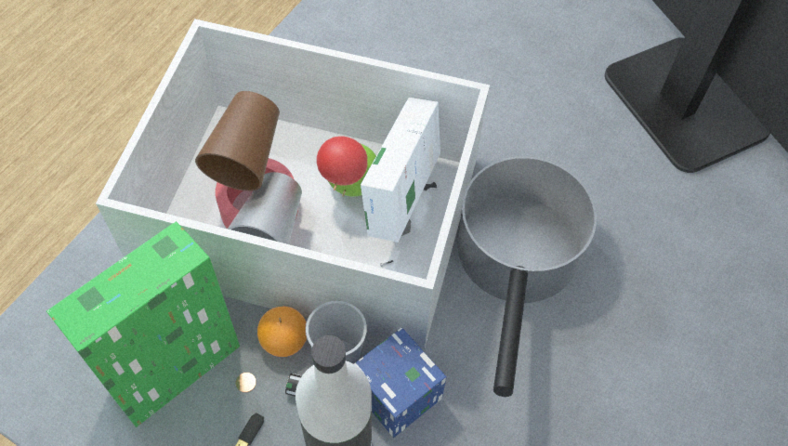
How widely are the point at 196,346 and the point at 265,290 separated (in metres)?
0.116

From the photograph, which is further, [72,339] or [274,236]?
[274,236]

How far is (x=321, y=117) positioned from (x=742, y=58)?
0.579 metres

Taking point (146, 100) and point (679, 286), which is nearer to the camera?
point (679, 286)

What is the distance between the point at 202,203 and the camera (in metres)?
1.186

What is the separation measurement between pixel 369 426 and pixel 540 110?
59.3cm

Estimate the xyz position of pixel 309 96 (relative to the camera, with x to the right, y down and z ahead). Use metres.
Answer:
(-0.117, -0.177, 1.195)

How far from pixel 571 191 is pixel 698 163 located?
0.750ft

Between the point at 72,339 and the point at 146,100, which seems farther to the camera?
the point at 146,100

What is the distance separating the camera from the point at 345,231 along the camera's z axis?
1.168m

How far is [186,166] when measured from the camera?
1.208 meters

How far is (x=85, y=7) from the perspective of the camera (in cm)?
256.3

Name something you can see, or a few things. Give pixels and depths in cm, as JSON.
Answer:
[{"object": "bottle", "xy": [334, 399], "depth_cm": 81.3}]

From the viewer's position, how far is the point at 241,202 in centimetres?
118.9

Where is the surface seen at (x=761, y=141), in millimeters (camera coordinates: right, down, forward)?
(539, -119, 1257)

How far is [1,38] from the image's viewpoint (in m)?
2.494

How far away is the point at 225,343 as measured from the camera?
3.427 feet

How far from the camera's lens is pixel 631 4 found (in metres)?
1.403
